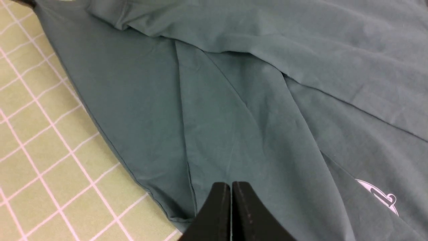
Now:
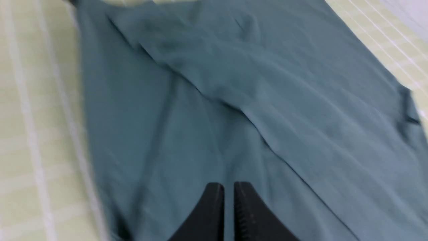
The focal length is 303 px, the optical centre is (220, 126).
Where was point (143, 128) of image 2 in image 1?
[160, 106]
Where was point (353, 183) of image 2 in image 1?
[398, 85]
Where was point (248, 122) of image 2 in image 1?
[262, 62]
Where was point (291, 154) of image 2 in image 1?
[319, 78]
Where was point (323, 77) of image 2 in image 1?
out of view
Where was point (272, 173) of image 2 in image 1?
[305, 105]
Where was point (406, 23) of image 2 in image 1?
out of view
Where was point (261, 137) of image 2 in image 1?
[281, 72]
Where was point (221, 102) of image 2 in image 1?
[228, 52]
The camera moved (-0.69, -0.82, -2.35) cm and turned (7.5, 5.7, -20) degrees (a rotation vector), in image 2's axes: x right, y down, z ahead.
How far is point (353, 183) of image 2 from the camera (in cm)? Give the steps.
Same point in image 1: (398, 85)
Lens distortion: small
Corrected for the turn = (398, 85) rotated by (-7.5, -5.7, 20) degrees = (357, 180)
Disparity in x = 357 - 353 = 4 px, too small to triangulate
Depth by eye ≈ 38.1 cm
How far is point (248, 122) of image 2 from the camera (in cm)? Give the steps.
Same point in image 1: (262, 62)
Lens distortion: small
Corrected for the turn = (262, 62) rotated by (-7.5, -5.7, 20) degrees = (244, 115)
Disparity in y = 115 - 122 = -7 px, too small to triangulate
Depth by eye ≈ 39.7 cm
